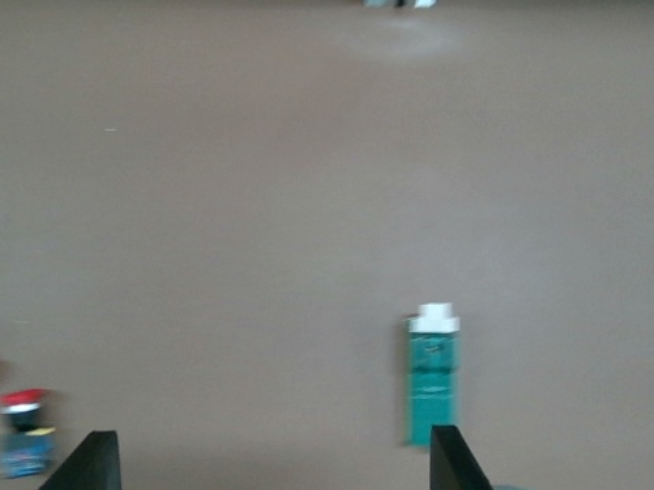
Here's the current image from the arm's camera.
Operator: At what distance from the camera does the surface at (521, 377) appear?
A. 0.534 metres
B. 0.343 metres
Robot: A.
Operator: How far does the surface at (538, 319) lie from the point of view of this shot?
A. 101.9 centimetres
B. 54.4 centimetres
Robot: B.
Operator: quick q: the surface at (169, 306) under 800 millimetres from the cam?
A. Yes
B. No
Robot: A.
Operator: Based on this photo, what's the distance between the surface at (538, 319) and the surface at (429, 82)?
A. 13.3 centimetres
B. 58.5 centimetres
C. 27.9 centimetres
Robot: C.
